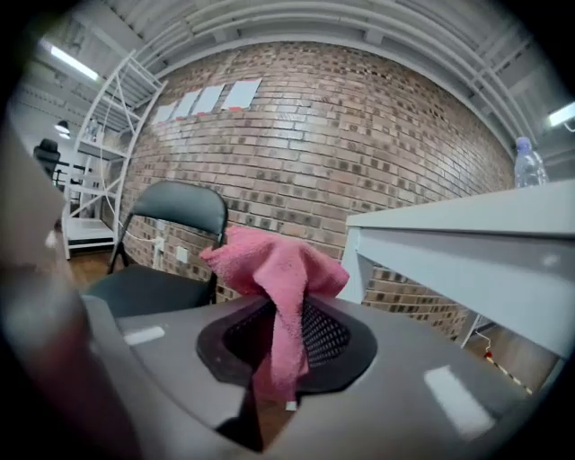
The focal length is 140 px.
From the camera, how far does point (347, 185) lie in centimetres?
61.0

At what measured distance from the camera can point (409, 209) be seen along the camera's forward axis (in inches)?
4.70

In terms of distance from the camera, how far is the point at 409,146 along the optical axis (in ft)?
1.868

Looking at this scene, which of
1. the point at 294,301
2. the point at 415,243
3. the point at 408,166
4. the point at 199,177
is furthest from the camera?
the point at 199,177

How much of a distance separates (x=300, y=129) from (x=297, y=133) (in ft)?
0.089

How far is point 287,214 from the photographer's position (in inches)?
25.13

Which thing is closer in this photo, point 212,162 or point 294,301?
point 294,301

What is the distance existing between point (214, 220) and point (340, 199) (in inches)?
21.71

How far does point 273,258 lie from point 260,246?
1.2cm

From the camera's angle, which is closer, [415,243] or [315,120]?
[415,243]

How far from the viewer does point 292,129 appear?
0.634 metres

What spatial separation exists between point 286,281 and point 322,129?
774mm

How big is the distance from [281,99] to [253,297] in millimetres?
976

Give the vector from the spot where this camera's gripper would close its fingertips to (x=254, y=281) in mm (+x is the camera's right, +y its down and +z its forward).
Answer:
(-20, -12, -12)

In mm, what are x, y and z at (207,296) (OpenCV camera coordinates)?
(-290, 242, 394)

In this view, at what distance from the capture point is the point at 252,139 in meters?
0.655

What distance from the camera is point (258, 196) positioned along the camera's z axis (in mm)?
653

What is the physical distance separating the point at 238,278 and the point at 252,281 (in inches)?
0.46

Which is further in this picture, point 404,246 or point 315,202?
point 315,202

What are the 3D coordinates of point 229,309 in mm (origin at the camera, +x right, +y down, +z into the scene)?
(-35, 48, 67)

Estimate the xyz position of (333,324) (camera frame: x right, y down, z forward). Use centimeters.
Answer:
(2.3, 5.5, 6.4)

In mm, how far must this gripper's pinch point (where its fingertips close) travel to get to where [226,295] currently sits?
750

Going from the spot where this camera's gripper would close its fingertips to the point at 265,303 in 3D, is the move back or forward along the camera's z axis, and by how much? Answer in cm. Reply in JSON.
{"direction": "back", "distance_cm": 2.1}

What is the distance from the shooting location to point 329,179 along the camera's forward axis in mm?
619

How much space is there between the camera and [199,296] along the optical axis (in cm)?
38.0

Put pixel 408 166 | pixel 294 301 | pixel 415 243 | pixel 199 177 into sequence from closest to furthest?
pixel 294 301 → pixel 415 243 → pixel 408 166 → pixel 199 177

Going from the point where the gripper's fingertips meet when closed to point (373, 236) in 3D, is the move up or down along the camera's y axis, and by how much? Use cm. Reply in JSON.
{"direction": "up", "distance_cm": 3.5}
